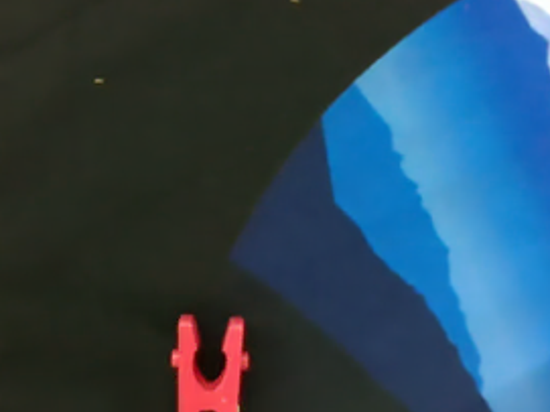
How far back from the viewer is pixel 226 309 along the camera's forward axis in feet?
0.91

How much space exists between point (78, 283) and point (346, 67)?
4.06 inches

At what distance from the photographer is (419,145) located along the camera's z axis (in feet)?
0.91

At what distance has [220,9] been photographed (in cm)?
27.5

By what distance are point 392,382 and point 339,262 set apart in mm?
40

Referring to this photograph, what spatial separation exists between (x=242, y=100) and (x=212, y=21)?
2.5 centimetres

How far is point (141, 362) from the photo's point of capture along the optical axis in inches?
10.82

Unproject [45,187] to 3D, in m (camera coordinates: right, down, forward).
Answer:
(-0.069, -0.006, 0.273)

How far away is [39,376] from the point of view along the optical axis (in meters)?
0.27

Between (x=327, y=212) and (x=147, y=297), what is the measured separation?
60 mm

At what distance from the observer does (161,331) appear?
0.28m

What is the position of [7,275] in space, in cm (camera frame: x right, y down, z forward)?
(-8.1, 2.1, 27.3)

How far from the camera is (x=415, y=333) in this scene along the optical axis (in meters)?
0.28

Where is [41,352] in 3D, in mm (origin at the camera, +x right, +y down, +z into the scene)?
(-71, 44, 274)

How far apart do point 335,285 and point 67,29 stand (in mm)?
111

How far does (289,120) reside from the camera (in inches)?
10.87

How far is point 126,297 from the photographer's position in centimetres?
27.4
